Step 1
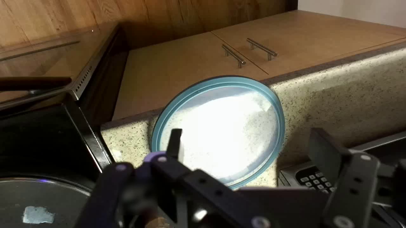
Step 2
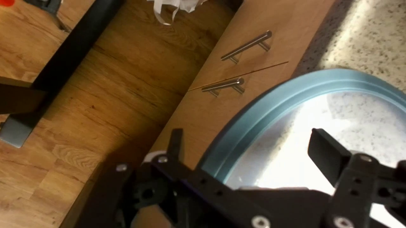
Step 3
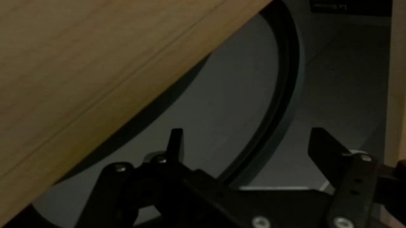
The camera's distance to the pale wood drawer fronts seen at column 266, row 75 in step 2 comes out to 0.338 metres.
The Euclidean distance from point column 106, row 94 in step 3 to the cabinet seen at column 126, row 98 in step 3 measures 0.009 metres.
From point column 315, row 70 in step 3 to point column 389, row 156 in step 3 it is 0.303 metres.
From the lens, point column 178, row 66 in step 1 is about 0.816 metres away.
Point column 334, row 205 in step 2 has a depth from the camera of 0.076 metres.
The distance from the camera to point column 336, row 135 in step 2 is 0.185 metres.
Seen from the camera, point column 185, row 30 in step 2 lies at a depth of 1.013 metres.
